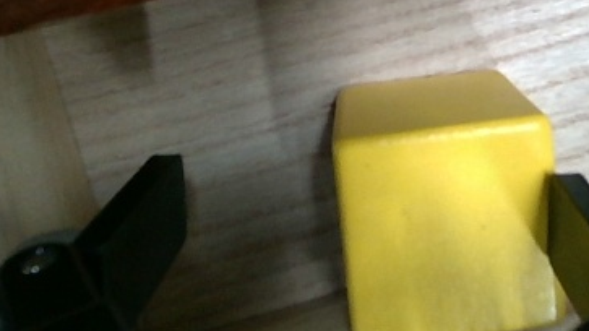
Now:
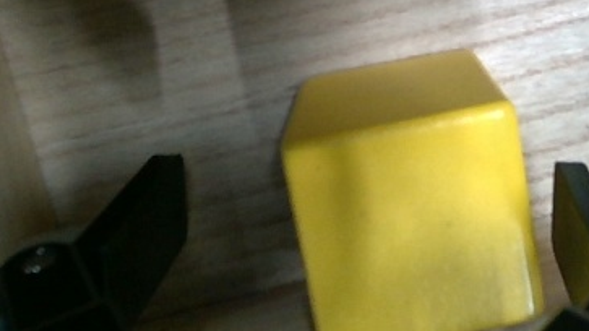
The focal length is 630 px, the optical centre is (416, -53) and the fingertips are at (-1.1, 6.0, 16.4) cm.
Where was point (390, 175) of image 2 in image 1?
[432, 176]
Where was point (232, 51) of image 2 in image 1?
[270, 71]
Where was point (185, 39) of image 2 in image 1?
[226, 62]
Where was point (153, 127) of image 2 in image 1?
[197, 147]
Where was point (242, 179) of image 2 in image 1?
[283, 194]
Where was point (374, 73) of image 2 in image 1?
[406, 88]
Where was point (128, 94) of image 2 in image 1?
[174, 116]
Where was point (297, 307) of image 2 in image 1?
[335, 316]
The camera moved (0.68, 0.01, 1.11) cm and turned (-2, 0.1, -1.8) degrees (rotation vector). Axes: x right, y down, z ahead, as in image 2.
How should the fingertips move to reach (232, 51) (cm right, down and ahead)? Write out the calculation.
Match in image 1: (270, 71)
Lens distortion: small
With the camera's turn undone = (270, 71) rotated by (2, -0.1, 1.8) degrees = (266, 44)
Parallax in x = 266 - 232 = 34 px
Pixels from centre = 266 - 416 = -150 px
Depth = (focal length * move right - pixels from centre * move ahead) / parallax = (630 * 0.68 - (-150) * 1.11) / 34 = (428.4 - (-166.5)) / 34 = 594.9 / 34 = 17.5 cm
Right of the camera = (x - centre x) * depth / focal length = (232 - 416) * 17.5 / 630 = -5.1 cm
Down from the camera = (y - centre y) * depth / focal length = (51 - (-53)) * 17.5 / 630 = 2.9 cm
From the fingertips = (right, down, depth) - fingertips = (-5.1, 2.9, 17.5) - (-1.1, 6.0, 16.4) = (-4.0, -3.1, 1.1) cm
Is that point where the fingertips would close? no
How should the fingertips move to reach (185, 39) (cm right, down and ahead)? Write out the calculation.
Match in image 1: (226, 62)
Lens distortion: small
With the camera's turn undone = (226, 62) rotated by (2, -0.1, 1.8) degrees = (223, 33)
Parallax in x = 223 - 185 = 38 px
Pixels from centre = 223 - 416 = -193 px
Depth = (focal length * move right - pixels from centre * move ahead) / parallax = (630 * 0.68 - (-193) * 1.11) / 38 = (428.4 - (-214.23)) / 38 = 642.63 / 38 = 16.9 cm
Right of the camera = (x - centre x) * depth / focal length = (185 - 416) * 16.9 / 630 = -6.2 cm
Down from the camera = (y - centre y) * depth / focal length = (39 - (-53)) * 16.9 / 630 = 2.5 cm
From the fingertips = (right, down, depth) - fingertips = (-6.2, 2.5, 16.9) - (-1.1, 6.0, 16.4) = (-5.1, -3.5, 0.5) cm
Is that point where the fingertips would close? no
